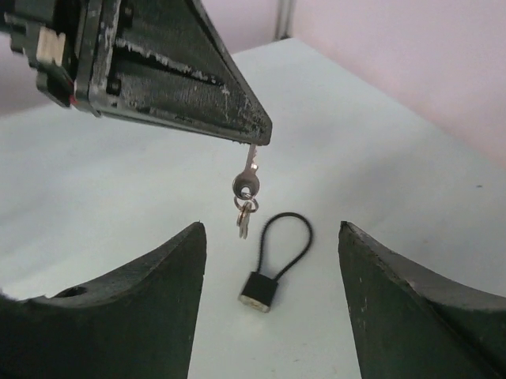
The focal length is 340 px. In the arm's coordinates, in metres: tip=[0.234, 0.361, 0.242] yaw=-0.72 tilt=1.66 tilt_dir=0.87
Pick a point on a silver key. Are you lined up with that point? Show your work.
Silver key: at (248, 183)
Spot straight below the gripper: below the image
Error right in the image: about -0.011 m
Error up in the image: about 0.031 m
Image right, in the arm's axes = (cos(yaw), sin(yaw)) = (cos(-0.72), sin(-0.72)) = (0.752, -0.659)
Image up, in the arm's axes = (-sin(yaw), cos(yaw)) = (0.659, 0.752)
Move = error right * image right + error up * image up = -0.011 * (0.752, -0.659) + 0.031 * (0.659, 0.752) = (0.012, 0.031) m
Target = tip + move = (0.234, 0.361) + (0.012, 0.031) = (0.246, 0.392) m
Distance to move = sqrt(0.012^2 + 0.031^2) = 0.033 m
Lined up (within 0.02 m)? 0.033 >= 0.02, so no
